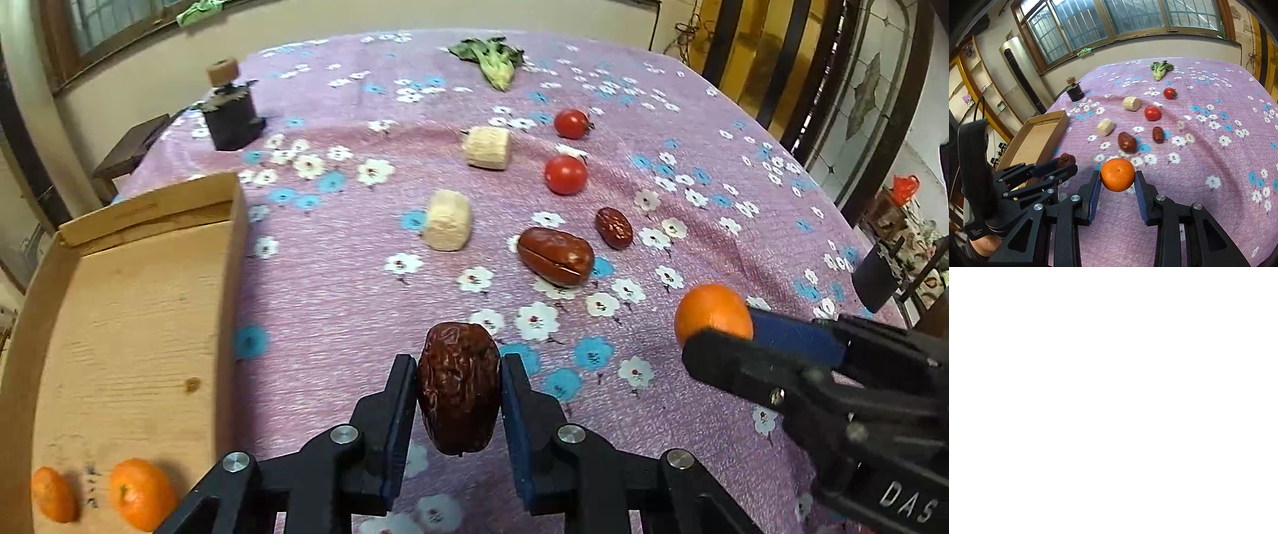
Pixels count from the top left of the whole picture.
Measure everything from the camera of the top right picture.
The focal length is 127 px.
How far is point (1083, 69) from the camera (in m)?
1.417
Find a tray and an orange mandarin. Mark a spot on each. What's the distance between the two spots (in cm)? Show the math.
Tray: at (1047, 123), depth: about 38.5 cm
Orange mandarin: at (1117, 174), depth: about 11.0 cm
Difference in the image plane: about 25.4 cm
Depth difference = 38.5 - 11.0 = 27.5 cm
Total distance = sqrt(difference in the image plane^2 + depth difference^2) = sqrt(25.4^2 + 27.5^2) = 37.4 cm
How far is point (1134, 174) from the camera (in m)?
0.116
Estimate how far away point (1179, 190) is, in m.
0.150
